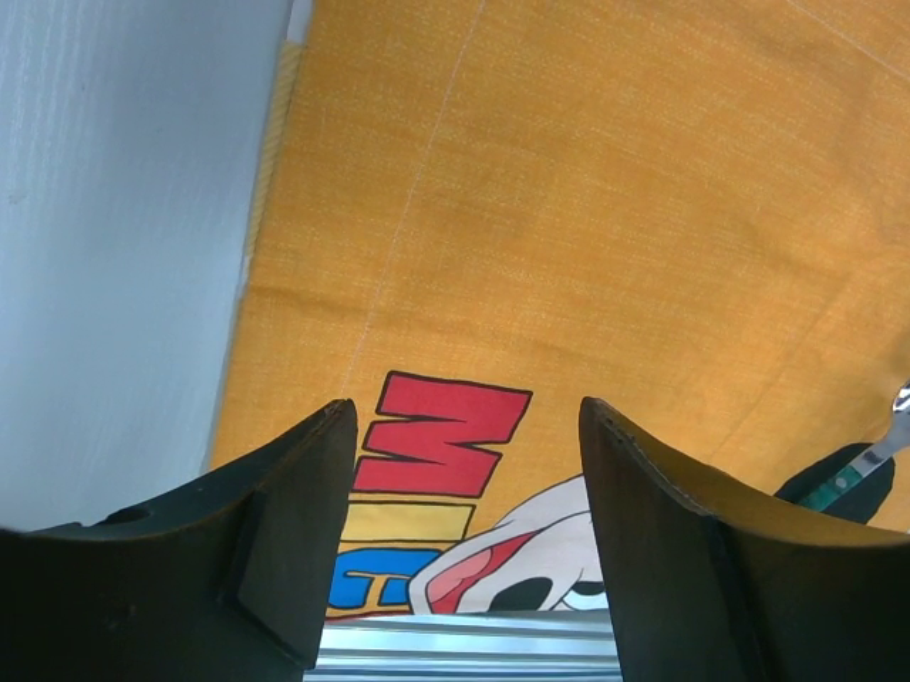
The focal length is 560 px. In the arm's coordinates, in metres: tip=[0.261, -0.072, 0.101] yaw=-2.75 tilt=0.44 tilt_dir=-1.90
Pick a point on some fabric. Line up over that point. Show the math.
Fabric: at (542, 205)
Going straight down, the gripper lands at: (401, 280)
Error right in the picture ≈ 0.057 m
Error up in the picture ≈ 0.026 m
Picture right, in the arm's axes = (cos(yaw), sin(yaw)) = (cos(-2.75), sin(-2.75)) = (-0.924, -0.382)
Picture up, in the arm's axes = (-sin(yaw), cos(yaw)) = (0.382, -0.924)
Move = error right · picture right + error up · picture up = 0.057 · (-0.924, -0.382) + 0.026 · (0.382, -0.924) = (-0.043, -0.046) m
Target = tip + move = (0.261, -0.072) + (-0.043, -0.046) = (0.218, -0.118) m
Length of the move = √((-0.043)² + (-0.046)²) = 0.063 m
Lined up before the move (within 0.02 m)? 0.063 ≥ 0.02, so no
